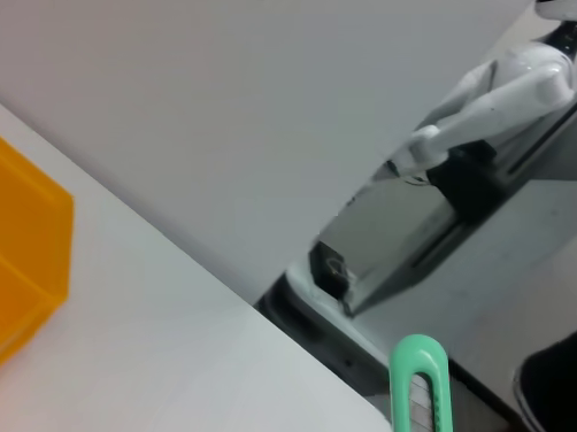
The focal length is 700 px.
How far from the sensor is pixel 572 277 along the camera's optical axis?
8.409 ft

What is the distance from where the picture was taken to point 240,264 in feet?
2.439

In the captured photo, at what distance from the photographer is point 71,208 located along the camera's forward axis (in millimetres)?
427

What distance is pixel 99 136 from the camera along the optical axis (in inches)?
28.33

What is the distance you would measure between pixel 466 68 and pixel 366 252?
69.33 inches

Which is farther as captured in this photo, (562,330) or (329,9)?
(562,330)

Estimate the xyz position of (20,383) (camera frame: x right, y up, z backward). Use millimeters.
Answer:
(-176, -110, -455)

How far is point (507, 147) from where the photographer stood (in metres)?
1.891

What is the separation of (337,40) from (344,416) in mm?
361

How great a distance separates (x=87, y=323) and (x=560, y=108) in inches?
58.44

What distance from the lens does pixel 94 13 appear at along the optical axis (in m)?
0.681

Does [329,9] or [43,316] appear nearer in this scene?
[43,316]

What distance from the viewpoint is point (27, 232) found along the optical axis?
43.2cm

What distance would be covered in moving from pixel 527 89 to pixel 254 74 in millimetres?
1206

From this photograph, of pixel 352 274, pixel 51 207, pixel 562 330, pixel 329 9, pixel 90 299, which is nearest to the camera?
pixel 51 207

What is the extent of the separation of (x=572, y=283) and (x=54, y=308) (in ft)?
7.972

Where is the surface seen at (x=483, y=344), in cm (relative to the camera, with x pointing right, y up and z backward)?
(74.3, -49.1, -273.0)

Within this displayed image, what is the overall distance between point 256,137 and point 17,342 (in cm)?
33.8

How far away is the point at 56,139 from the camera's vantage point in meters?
0.728

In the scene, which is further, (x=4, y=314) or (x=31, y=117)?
(x=31, y=117)

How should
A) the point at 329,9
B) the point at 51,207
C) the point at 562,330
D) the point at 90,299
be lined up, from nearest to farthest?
1. the point at 51,207
2. the point at 90,299
3. the point at 329,9
4. the point at 562,330

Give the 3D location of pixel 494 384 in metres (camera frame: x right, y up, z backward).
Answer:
(0.801, -0.657, -2.786)

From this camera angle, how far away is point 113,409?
49.2 centimetres
